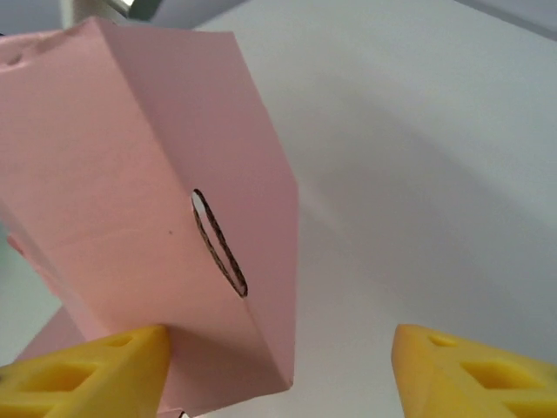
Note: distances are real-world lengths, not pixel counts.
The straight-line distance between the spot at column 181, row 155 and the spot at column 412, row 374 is 3.1 inches.
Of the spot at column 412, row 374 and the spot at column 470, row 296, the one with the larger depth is the spot at column 470, row 296.
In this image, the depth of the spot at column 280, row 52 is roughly 19.4 inches.
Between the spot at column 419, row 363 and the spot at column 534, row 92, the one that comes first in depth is the spot at column 419, row 363.
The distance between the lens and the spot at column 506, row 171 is 12.4 inches.
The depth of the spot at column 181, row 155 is 3.3 inches.
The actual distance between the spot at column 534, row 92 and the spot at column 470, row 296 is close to 9.6 inches.
